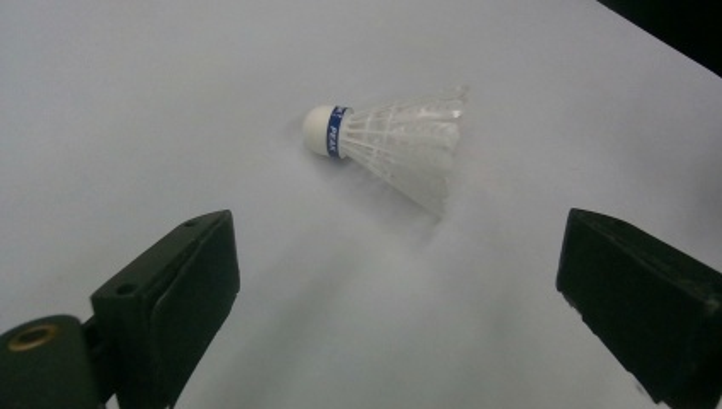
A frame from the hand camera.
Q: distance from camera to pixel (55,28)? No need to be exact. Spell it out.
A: Eight inches
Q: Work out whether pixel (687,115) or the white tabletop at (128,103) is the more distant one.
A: Pixel (687,115)
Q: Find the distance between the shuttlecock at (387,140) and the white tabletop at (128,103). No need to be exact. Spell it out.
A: Five inches
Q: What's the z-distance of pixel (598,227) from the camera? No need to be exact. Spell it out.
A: Three inches
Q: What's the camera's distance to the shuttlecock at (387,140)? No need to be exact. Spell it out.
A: Seven inches
